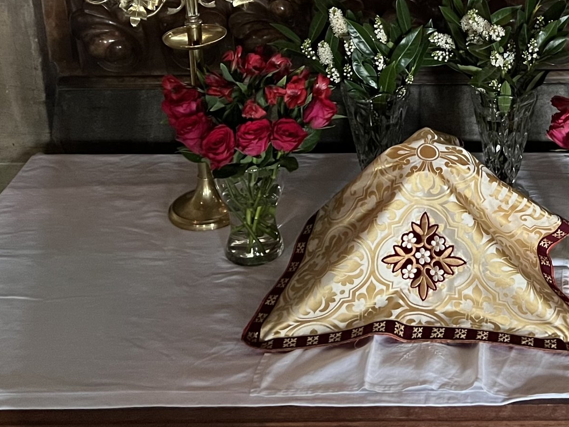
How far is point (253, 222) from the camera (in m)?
1.498
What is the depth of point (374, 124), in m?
1.620
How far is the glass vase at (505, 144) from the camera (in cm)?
161.0
